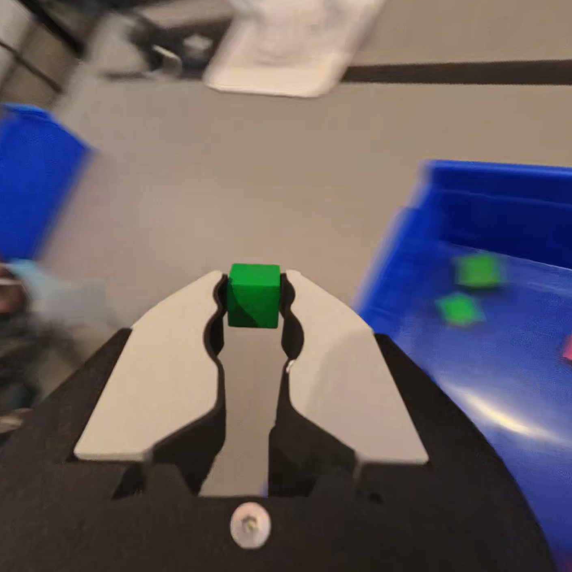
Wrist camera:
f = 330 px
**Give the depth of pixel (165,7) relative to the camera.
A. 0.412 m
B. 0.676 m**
B. 0.676 m

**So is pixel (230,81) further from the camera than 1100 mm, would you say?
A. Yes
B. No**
B. No

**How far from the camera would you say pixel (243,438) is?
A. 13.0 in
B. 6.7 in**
A. 13.0 in

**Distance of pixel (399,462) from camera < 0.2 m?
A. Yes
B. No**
A. Yes

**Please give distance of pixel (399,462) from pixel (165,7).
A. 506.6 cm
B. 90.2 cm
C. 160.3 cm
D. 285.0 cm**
B. 90.2 cm

